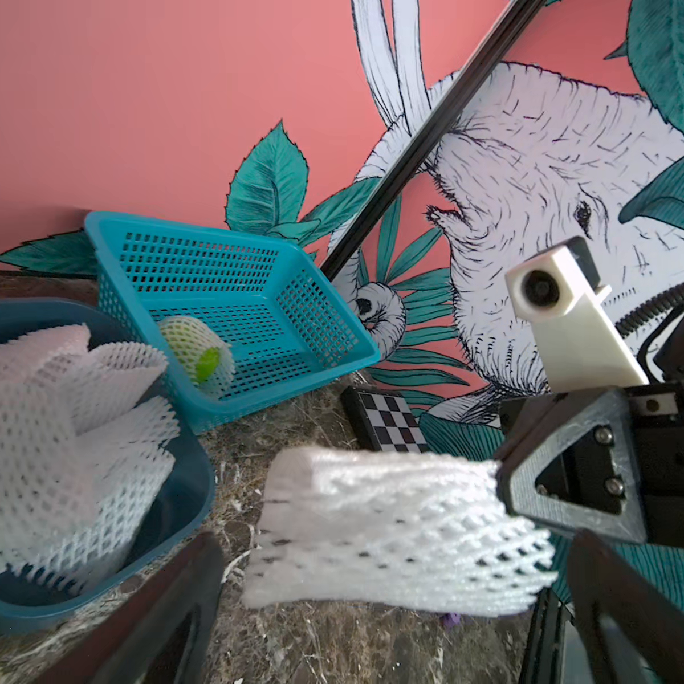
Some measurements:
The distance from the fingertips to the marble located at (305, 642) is 374 millimeters.
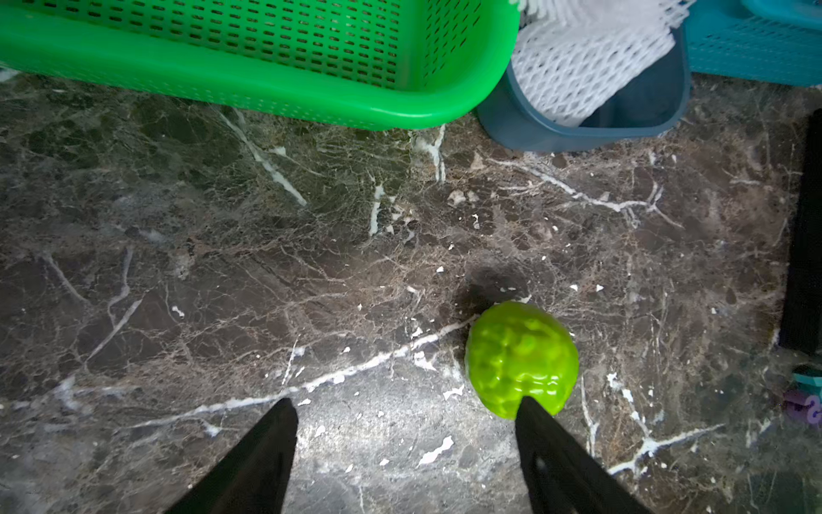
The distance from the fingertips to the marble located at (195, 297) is 177 millimeters.
